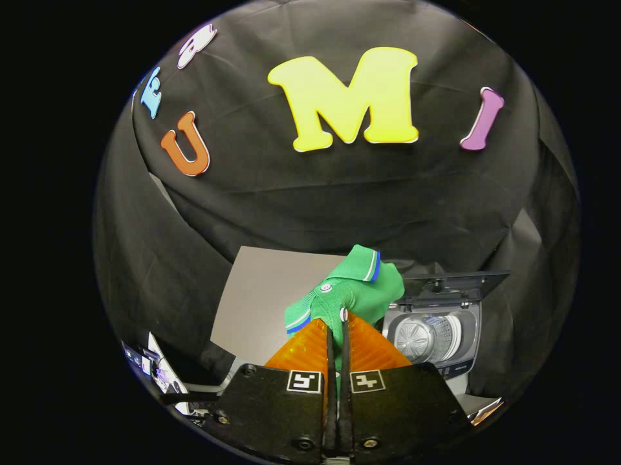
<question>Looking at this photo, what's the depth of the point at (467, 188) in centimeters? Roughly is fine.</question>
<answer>55 cm</answer>
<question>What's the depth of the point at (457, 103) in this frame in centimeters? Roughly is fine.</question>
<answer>32 cm</answer>
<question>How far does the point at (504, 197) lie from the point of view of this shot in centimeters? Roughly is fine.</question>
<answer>49 cm</answer>
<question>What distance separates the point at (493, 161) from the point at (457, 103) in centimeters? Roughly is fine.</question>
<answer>26 cm</answer>
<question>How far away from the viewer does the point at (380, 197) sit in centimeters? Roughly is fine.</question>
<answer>68 cm</answer>
